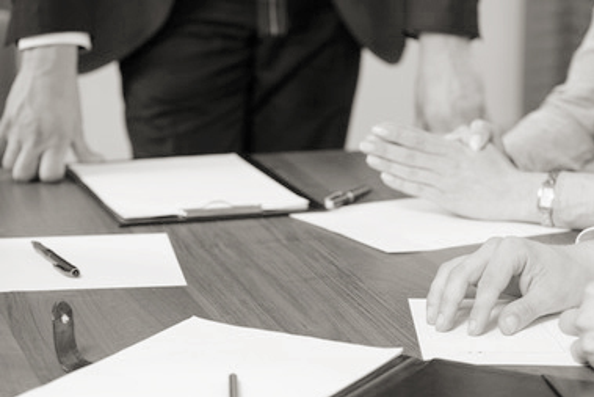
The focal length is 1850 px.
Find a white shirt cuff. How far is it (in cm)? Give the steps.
Pixel: (55, 41)
Endpoints: (18, 43), (90, 40)
Span in the image = sqrt((90 - 18)^2 + (43 - 40)^2) = 72 px
Real span ≈ 10.8 cm
Distance = focal length * real span / span in the image = 1850 * 10.8 / 72 = 277.5 cm
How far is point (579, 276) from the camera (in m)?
2.040
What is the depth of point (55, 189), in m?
2.625
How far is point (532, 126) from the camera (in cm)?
275.9
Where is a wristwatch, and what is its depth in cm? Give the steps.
Pixel: (547, 198)
Endpoints: (544, 225), (550, 171)
Span in the image = sqrt((550 - 544)^2 + (225 - 171)^2) = 54 px
Real span ≈ 6.9 cm
Distance = focal length * real span / span in the image = 1850 * 6.9 / 54 = 236.4 cm
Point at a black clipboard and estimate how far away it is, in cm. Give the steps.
Pixel: (190, 211)
Endpoints: (68, 173), (309, 201)
Span in the image = sqrt((309 - 68)^2 + (201 - 173)^2) = 243 px
Real span ≈ 32.4 cm
Distance = focal length * real span / span in the image = 1850 * 32.4 / 243 = 246.7 cm
